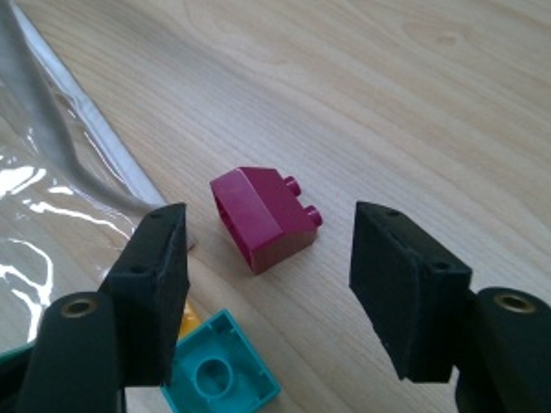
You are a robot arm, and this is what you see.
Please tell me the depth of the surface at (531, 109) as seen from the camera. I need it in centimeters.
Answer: ~19.7 cm
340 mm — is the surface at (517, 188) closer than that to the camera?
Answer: yes
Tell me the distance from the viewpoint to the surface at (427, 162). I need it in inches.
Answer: ~7.3 in
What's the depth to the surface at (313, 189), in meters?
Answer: ~0.179 m
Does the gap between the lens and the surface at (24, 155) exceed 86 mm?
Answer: yes
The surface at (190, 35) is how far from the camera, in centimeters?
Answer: ~21.9 cm
